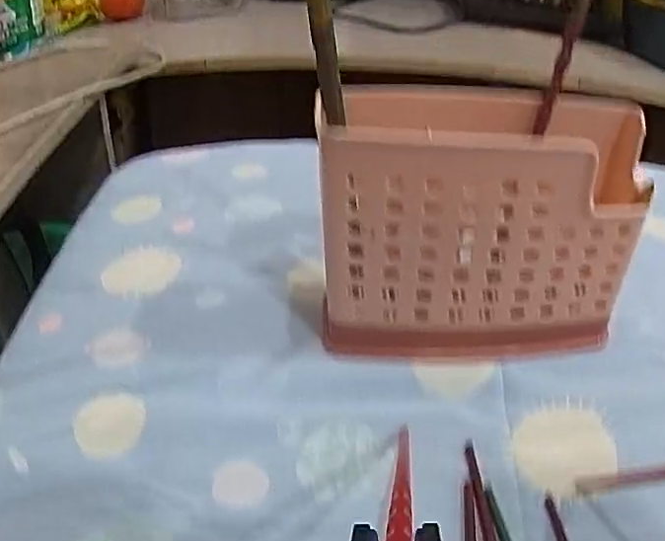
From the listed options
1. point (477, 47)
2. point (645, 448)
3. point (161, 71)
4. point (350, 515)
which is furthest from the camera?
point (477, 47)

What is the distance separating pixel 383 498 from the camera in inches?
11.29

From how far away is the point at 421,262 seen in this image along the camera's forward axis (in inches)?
12.78

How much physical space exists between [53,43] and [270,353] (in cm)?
75.3

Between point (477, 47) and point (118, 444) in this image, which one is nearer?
point (118, 444)

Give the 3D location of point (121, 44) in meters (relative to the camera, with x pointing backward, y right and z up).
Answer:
(-0.717, -0.273, 0.299)

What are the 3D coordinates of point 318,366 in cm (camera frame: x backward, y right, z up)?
(-35.9, -0.9, -5.7)

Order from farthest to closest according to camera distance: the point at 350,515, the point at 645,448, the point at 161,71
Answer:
the point at 161,71 → the point at 645,448 → the point at 350,515

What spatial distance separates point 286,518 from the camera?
0.915ft

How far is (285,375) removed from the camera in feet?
1.16

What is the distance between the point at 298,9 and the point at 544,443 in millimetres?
827

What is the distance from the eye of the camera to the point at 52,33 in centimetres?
85.2

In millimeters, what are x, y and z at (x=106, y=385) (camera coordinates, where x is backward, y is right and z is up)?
(-349, -140, -65)

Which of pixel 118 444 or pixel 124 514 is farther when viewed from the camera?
pixel 118 444

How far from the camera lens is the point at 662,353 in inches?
14.19

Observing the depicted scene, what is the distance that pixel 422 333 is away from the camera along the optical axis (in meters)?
0.35

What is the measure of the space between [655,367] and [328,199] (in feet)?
0.77

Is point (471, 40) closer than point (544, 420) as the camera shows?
No

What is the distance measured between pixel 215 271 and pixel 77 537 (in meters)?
0.22

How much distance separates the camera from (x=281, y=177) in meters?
0.55

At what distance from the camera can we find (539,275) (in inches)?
13.01

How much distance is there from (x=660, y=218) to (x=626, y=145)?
21.4cm

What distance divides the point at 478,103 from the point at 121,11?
801mm
